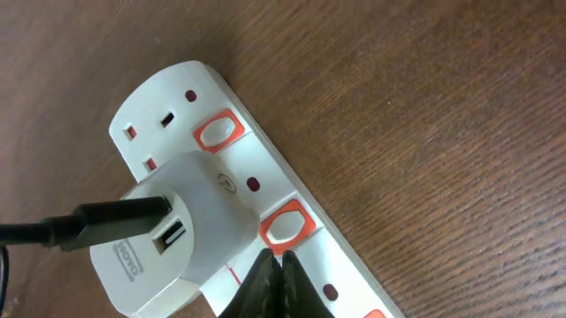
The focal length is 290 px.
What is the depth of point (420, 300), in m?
0.125
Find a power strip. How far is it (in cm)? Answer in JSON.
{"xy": [183, 115], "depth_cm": 14.4}
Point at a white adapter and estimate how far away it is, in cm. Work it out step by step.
Position in the image: (154, 266)
Edges: (106, 291), (234, 183)
Size in pixels = sqrt((234 - 106)^2 + (291 - 183)^2) = 167 px
Real size: about 6.4 cm
Distance from the camera = focal length * real size / size in pixels = 290 * 6.4 / 167 = 11.1 cm
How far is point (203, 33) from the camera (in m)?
0.174
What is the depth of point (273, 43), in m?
0.157
